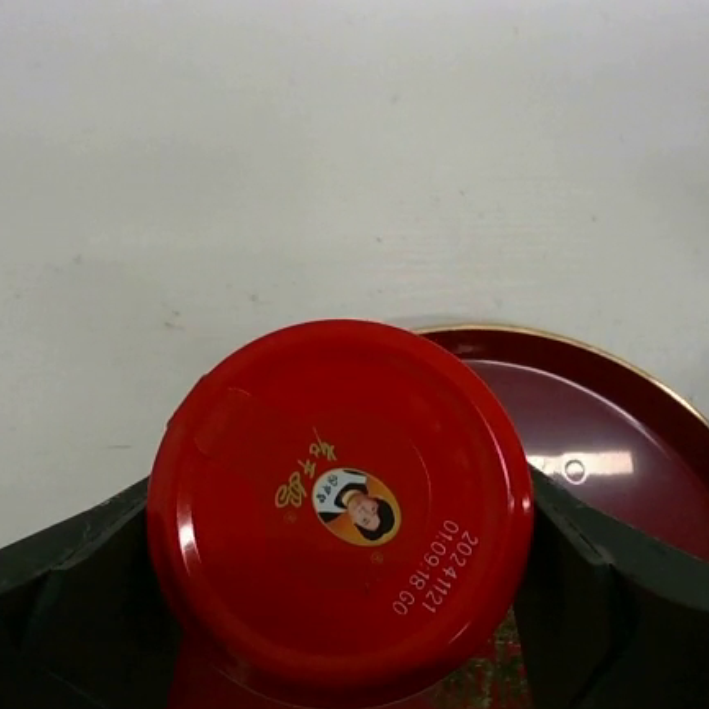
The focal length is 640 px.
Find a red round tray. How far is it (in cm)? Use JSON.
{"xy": [609, 433], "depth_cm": 32.4}
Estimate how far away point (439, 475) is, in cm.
10.6
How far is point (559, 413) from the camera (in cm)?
32.4
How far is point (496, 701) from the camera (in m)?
0.29
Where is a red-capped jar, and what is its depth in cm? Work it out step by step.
Pixel: (341, 500)
Edges: (153, 555), (526, 550)
Apparent size = √((526 - 153)² + (555 - 550)²) = 373 px
Actual size ≈ 6.1 cm
Distance from the camera = focal length × actual size / apparent size = 640 × 6.1 / 373 = 10.5 cm
